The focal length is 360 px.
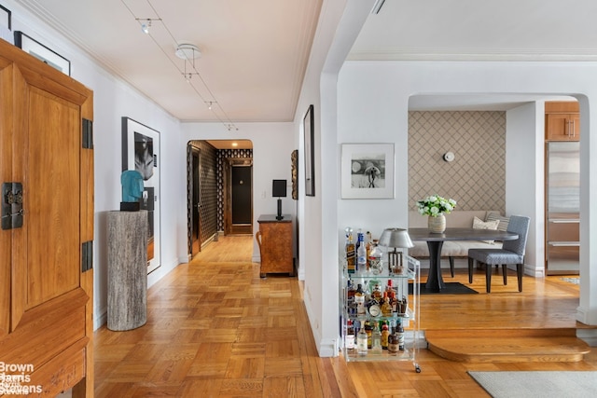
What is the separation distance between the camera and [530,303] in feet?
12.5

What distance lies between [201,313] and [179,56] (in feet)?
8.50

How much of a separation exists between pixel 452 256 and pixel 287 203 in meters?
2.92

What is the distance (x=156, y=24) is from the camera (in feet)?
8.96

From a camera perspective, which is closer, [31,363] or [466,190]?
[31,363]

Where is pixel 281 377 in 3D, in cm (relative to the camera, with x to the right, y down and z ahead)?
(-12, 125, 250)

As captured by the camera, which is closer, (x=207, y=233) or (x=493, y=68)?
(x=493, y=68)

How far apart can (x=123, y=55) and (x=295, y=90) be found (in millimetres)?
2000

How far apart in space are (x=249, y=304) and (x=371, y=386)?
2041mm

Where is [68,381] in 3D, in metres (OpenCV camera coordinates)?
(-0.99, 0.78, 1.54)

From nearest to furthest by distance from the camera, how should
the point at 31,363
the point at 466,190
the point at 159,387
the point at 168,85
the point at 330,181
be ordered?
the point at 31,363, the point at 159,387, the point at 330,181, the point at 168,85, the point at 466,190

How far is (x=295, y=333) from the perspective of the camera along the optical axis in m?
3.30

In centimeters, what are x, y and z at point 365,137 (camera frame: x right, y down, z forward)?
(59, -54, 315)

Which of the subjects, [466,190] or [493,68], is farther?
[466,190]

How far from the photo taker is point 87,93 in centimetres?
170

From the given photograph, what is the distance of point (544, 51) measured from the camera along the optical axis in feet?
10.5

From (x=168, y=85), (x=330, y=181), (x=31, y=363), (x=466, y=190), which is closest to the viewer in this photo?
(x=31, y=363)

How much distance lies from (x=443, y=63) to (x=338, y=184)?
144 centimetres

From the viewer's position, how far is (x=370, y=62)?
315 centimetres

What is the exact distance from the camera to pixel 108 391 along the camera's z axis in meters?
2.33

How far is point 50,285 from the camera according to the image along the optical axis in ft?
4.70

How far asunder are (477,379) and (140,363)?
2.46m

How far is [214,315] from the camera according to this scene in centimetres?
377
